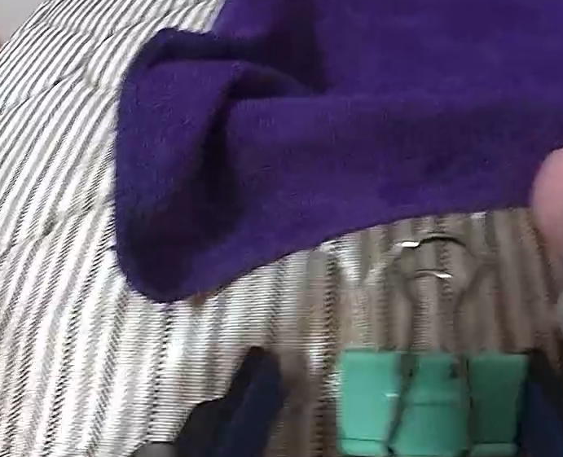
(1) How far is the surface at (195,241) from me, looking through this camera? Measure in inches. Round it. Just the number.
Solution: 5
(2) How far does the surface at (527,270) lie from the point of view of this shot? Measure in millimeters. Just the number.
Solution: 131
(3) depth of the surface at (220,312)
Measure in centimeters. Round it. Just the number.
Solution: 14
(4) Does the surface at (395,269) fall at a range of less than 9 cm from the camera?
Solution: No
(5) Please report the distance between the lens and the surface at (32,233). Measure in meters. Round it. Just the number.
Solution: 0.18
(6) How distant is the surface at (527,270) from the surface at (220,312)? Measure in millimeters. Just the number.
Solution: 89
